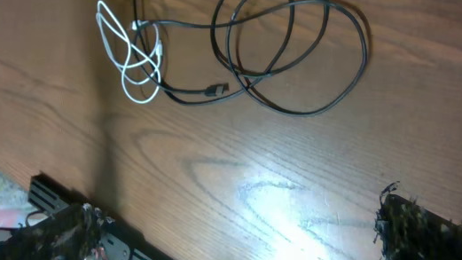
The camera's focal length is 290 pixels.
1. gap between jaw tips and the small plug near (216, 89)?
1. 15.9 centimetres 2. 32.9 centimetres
2
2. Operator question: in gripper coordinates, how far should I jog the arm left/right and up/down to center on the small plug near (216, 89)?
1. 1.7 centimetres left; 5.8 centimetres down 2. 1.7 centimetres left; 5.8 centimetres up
1
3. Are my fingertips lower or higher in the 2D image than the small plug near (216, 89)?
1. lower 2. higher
1
